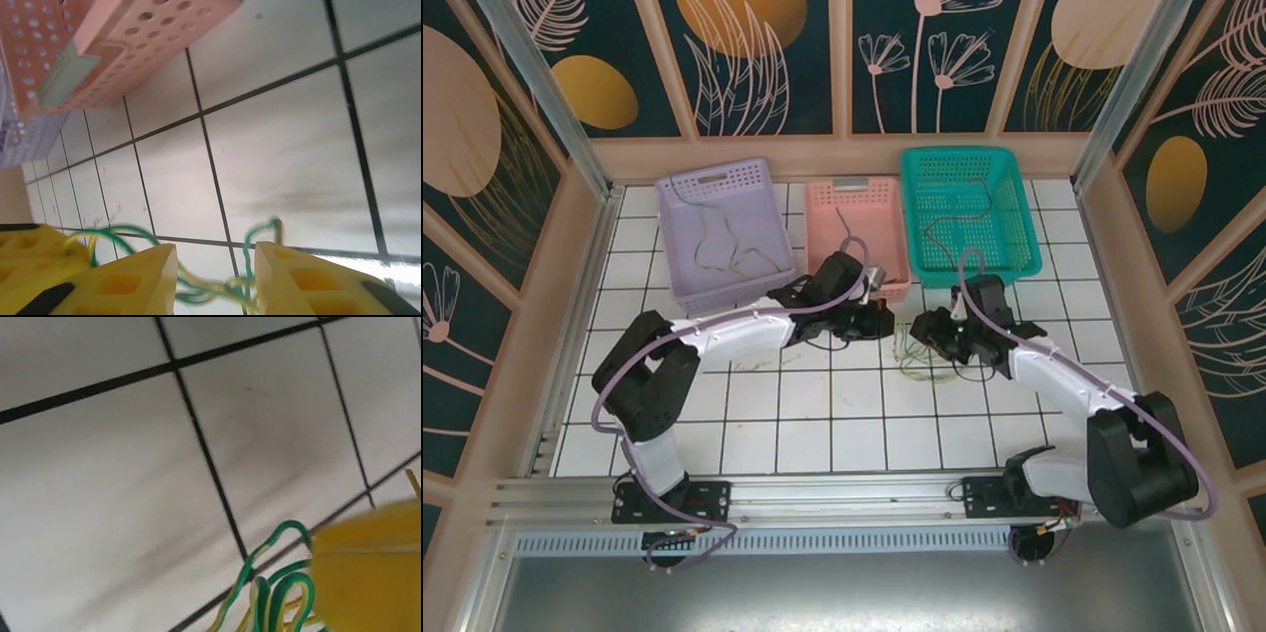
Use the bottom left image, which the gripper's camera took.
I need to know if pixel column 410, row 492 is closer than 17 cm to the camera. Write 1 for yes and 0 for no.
0

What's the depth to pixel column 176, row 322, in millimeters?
I'd estimate 211 mm.

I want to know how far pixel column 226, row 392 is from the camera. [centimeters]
That's 22.4 cm.

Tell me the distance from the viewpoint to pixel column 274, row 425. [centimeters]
24.0 cm, roughly.

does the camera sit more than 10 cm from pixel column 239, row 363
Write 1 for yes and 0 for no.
1

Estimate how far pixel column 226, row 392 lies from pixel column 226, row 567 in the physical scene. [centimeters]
They're about 7.9 cm apart.

